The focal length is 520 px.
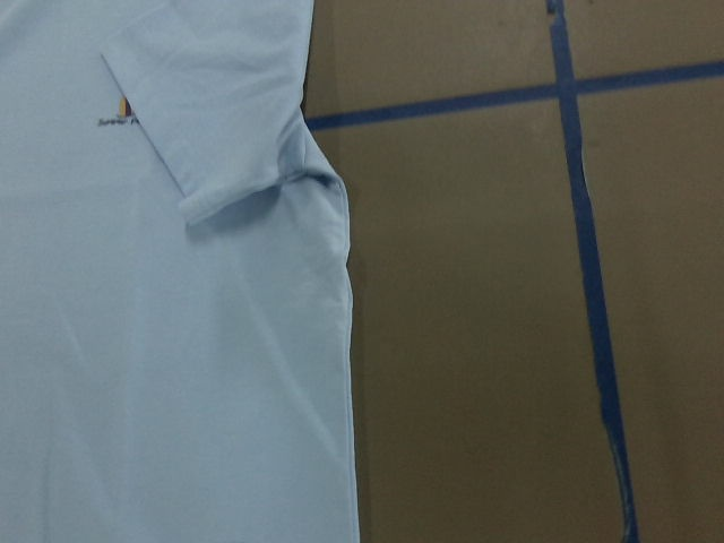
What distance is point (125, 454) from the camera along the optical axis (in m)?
0.317

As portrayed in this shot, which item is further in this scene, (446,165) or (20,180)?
(20,180)

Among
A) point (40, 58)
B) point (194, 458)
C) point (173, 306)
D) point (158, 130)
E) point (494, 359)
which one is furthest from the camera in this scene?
point (40, 58)

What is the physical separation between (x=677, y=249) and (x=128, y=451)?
33.5 centimetres

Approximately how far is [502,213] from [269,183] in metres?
0.145

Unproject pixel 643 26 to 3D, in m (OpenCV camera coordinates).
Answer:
(0.166, -0.145, 0.310)

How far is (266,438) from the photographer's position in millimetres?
302

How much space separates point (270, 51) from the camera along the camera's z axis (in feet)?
1.162

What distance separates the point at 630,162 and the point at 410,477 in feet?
0.702

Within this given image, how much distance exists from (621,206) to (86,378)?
0.339 metres

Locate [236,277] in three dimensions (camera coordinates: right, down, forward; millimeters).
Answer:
(-79, 5, 326)

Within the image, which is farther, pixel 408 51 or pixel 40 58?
pixel 40 58

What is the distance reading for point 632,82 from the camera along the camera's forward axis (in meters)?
0.304

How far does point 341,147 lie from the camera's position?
332 mm

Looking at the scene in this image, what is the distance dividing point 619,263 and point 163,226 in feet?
0.912

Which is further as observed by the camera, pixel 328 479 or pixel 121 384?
pixel 121 384

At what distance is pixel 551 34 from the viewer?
320 mm

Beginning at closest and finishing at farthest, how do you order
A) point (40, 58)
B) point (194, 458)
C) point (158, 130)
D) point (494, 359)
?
1. point (494, 359)
2. point (194, 458)
3. point (158, 130)
4. point (40, 58)

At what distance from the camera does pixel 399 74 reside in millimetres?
335

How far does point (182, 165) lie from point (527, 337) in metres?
0.243

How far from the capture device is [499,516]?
0.270m

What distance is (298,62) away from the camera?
34.8 centimetres

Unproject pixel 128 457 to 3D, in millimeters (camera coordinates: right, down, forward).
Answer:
(-142, 114, 316)
